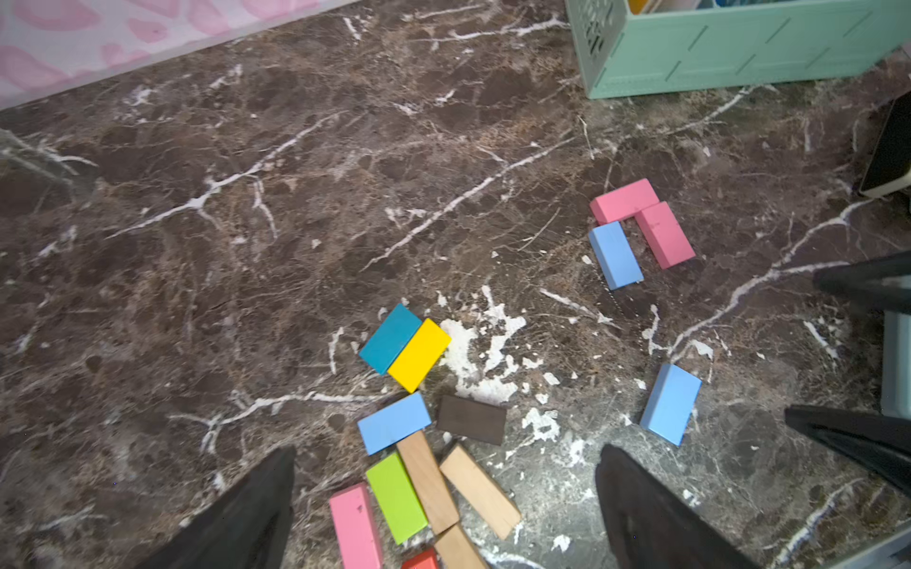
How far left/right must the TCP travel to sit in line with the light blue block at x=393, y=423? The lateral move that lines the hand up with the light blue block at x=393, y=423 is 4.6cm left.
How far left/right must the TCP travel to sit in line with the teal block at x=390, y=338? The lateral move that lines the hand up with the teal block at x=390, y=338 is 5.2cm left.
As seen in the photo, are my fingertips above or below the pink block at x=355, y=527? The fingertips appear above the pink block at x=355, y=527 in the photo.
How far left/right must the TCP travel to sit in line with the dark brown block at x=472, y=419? The lateral move that lines the hand up with the dark brown block at x=472, y=419 is 2.4cm right.
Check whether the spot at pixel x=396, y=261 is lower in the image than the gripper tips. No.
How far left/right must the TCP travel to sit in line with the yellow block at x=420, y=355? The lateral move that lines the hand up with the yellow block at x=420, y=355 is 2.4cm left.
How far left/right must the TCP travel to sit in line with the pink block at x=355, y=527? The lateral move that lines the hand up with the pink block at x=355, y=527 is 7.5cm left.
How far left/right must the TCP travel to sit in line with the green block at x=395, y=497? The lateral move that lines the hand up with the green block at x=395, y=497 is 4.3cm left.
